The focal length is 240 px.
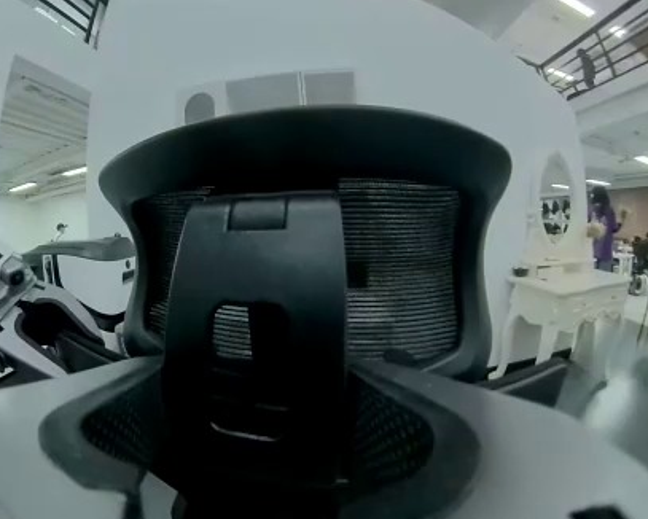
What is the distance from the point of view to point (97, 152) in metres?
1.19

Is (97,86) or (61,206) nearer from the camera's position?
(97,86)

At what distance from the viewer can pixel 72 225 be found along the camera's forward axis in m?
3.05

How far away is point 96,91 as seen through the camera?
1.10m

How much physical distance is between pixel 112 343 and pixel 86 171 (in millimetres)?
1443

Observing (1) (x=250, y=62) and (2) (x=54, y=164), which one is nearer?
(1) (x=250, y=62)

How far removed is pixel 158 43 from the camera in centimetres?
103.0

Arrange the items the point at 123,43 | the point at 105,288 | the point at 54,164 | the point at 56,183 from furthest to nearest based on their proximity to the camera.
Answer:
the point at 56,183 → the point at 54,164 → the point at 123,43 → the point at 105,288

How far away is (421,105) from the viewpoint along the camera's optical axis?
1.17m

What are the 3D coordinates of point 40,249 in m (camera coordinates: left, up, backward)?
(1.446, 0.027, -0.696)

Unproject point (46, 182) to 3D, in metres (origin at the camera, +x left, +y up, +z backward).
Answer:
(5.531, 1.566, -2.656)

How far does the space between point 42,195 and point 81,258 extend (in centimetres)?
584.8

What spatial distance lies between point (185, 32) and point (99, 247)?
1.53 meters

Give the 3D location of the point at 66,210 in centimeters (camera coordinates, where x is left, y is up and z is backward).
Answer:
(526.2, 97.2, -307.7)

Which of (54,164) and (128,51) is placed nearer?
(128,51)

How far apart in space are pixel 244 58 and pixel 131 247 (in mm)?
1329

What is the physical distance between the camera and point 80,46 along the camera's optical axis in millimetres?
851

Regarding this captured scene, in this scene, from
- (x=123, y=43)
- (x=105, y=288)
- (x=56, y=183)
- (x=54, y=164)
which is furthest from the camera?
(x=56, y=183)

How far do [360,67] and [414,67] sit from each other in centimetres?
33.1

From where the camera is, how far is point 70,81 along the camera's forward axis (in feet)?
2.90

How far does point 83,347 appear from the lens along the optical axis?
15.9cm

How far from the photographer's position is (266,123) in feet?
0.33

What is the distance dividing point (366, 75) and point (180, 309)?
1433mm
